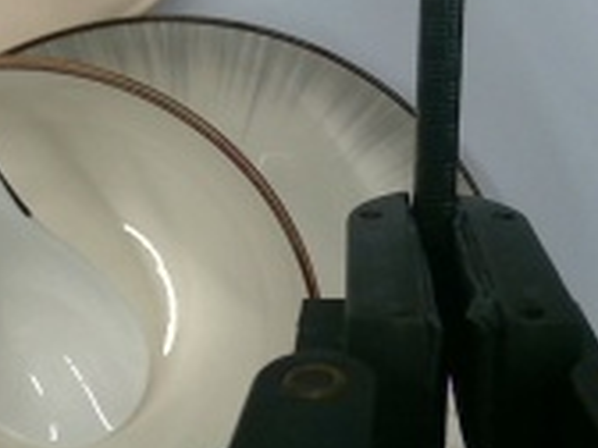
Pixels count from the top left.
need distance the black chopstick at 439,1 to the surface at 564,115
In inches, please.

6.4

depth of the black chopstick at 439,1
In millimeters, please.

88

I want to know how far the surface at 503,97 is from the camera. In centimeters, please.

23.3

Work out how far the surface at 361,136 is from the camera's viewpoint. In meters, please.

0.212

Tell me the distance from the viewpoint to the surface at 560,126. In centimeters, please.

23.7

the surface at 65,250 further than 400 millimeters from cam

no

